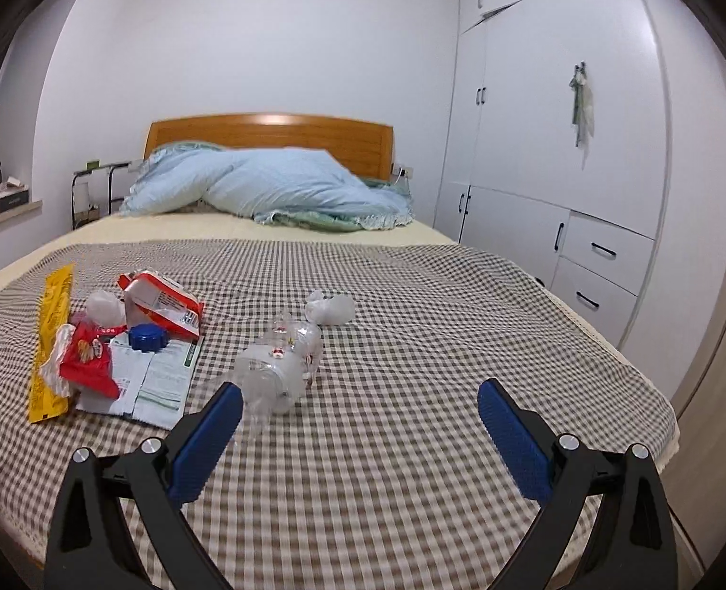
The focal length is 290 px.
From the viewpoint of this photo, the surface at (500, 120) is 1343 millimetres away.
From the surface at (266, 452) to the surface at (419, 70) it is 2443 millimetres.
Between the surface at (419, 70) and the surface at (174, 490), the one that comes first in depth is the surface at (174, 490).
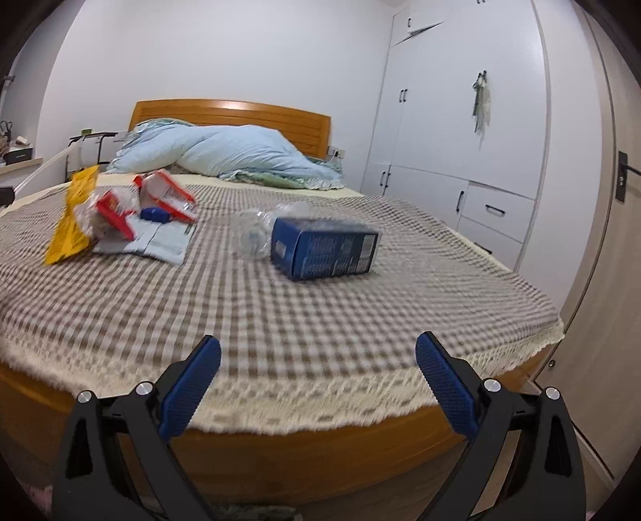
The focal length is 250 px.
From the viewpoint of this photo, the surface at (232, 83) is 1604 millimetres away.
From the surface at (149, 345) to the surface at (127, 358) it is 20 millimetres.
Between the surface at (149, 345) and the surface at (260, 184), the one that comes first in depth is the surface at (149, 345).
